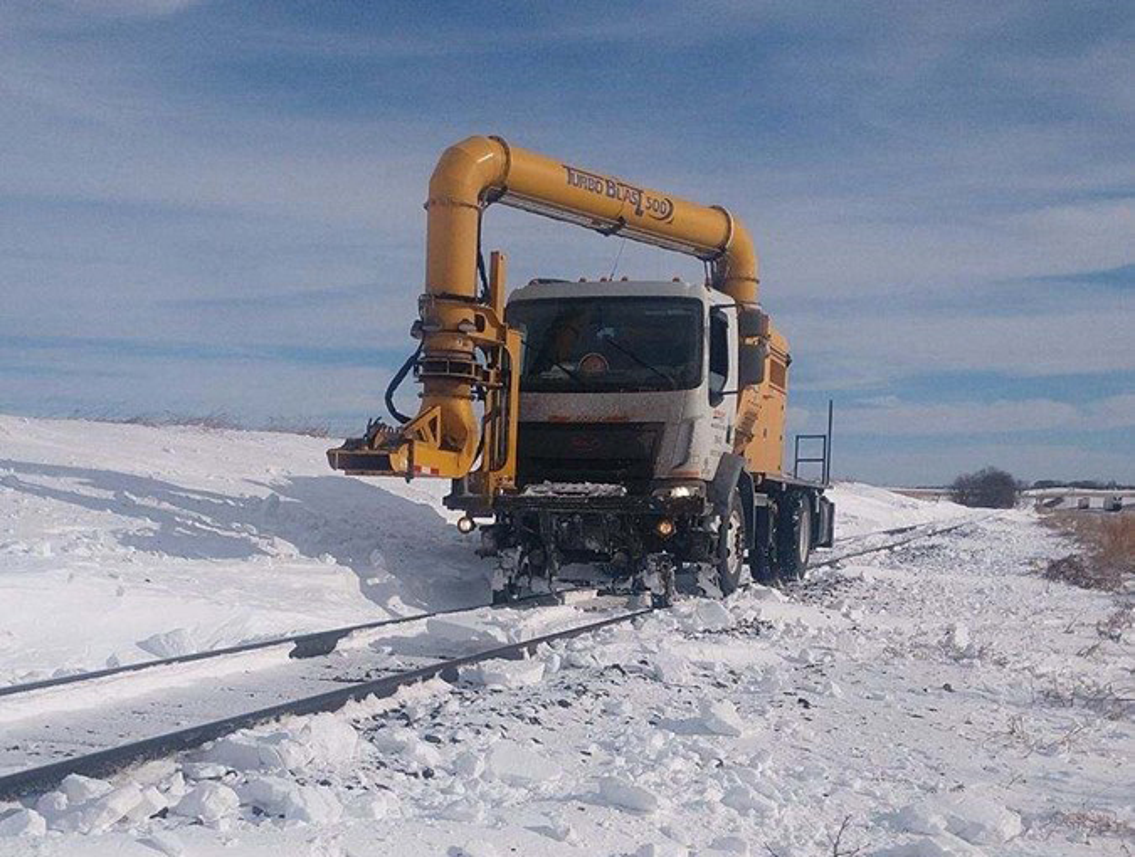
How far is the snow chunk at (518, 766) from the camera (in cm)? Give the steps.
Edge pixels: (486, 753), (558, 778)
Real span ≈ 32.8 cm
Apparent span = √((558 − 486)² + (778 − 753)²) = 76 px
Focal length ≈ 1210 px
Depth = focal length × real span / apparent span = 1210 × 32.8 / 76 = 522.2 cm
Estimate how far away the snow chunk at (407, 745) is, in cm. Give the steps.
Edge pixels: (375, 735), (441, 759)
Real span ≈ 31.1 cm
Apparent span = √((441 − 375)² + (759 − 735)²) = 70 px
Depth = focal length × real span / apparent span = 1210 × 31.1 / 70 = 537.6 cm
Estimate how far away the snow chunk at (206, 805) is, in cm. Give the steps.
Edge pixels: (176, 803), (239, 803)
Real span ≈ 22.6 cm
Apparent span = 239 − 176 = 63 px
Depth = focal length × real span / apparent span = 1210 × 22.6 / 63 = 434.1 cm
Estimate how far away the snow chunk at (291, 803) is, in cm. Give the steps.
Edge pixels: (241, 790), (342, 811)
Real span ≈ 37.5 cm
Apparent span = √((342 − 241)² + (811 − 790)²) = 103 px
Depth = focal length × real span / apparent span = 1210 × 37.5 / 103 = 440.5 cm
